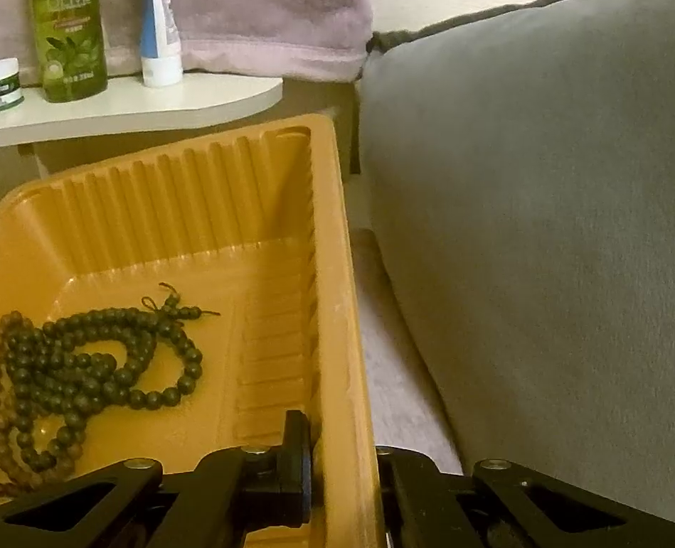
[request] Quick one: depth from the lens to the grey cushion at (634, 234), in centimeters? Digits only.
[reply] 15.5
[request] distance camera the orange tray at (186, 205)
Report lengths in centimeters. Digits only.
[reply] 30.4
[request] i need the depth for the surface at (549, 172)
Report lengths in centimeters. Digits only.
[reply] 18.6
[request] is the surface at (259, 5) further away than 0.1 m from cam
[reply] Yes.
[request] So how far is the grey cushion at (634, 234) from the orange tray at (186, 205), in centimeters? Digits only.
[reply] 24.0
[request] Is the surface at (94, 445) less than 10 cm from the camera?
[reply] No.
